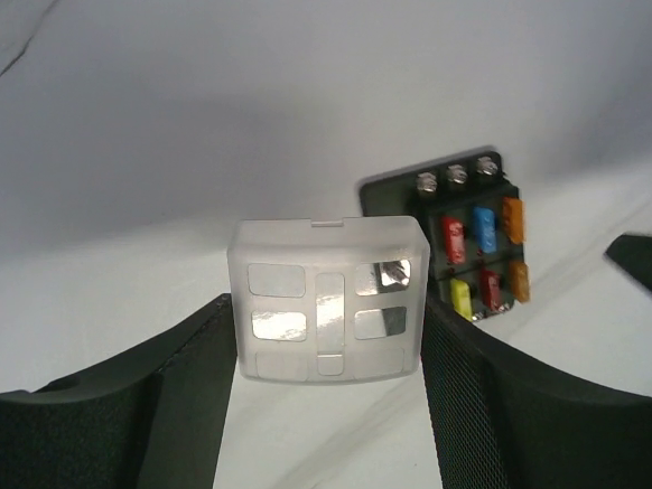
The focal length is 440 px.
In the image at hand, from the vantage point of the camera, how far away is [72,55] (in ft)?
0.526

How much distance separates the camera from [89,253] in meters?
0.181

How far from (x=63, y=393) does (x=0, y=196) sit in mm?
139

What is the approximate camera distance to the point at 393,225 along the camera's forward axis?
13.1cm

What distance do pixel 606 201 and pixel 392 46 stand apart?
141mm

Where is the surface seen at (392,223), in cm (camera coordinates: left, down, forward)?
(-2.0, -0.6, 13.3)

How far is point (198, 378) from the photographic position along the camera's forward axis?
99 millimetres

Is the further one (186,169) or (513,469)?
(186,169)

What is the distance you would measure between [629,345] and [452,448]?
0.719 feet

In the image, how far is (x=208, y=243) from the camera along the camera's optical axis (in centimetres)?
19.0

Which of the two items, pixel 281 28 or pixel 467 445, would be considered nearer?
pixel 467 445

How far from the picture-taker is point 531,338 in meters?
0.242

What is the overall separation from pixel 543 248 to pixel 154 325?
0.196m

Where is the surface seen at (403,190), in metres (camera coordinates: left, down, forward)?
(-0.035, -0.024, 0.197)

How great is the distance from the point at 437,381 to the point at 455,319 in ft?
0.055

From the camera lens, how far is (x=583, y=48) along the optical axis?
20.0 cm

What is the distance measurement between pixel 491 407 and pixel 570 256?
18.7cm

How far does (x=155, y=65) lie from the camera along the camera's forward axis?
0.167 m

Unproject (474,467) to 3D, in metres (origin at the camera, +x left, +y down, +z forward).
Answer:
(-0.029, 0.044, 0.086)

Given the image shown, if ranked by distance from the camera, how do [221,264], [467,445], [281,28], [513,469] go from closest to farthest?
[513,469], [467,445], [281,28], [221,264]

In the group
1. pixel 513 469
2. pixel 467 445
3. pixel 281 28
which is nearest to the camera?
pixel 513 469

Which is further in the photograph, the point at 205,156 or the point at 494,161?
the point at 494,161

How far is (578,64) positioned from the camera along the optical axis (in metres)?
0.202
